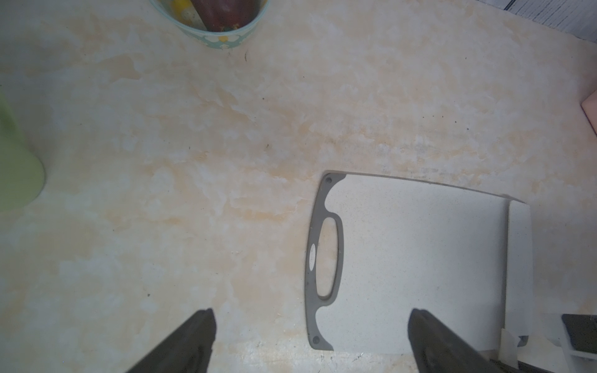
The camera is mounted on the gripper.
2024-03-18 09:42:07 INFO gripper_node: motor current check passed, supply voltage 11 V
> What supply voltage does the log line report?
The log line reports a supply voltage of 11 V.
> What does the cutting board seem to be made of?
Plastic, by the look of it
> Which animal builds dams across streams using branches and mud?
The beaver
> Work out whether the spot at pixel (247,135) or the spot at pixel (461,279) is the more distant one.
the spot at pixel (461,279)
> Which is further into the scene, the spot at pixel (133,129) or the spot at pixel (480,258)?
the spot at pixel (480,258)
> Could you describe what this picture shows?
A white cutting board with a grey handle lies on a beige, marbled surface, with part of a bowl holding a dark reddish item at the top, a green object at the left, and dark gripper fingers at the bottom.
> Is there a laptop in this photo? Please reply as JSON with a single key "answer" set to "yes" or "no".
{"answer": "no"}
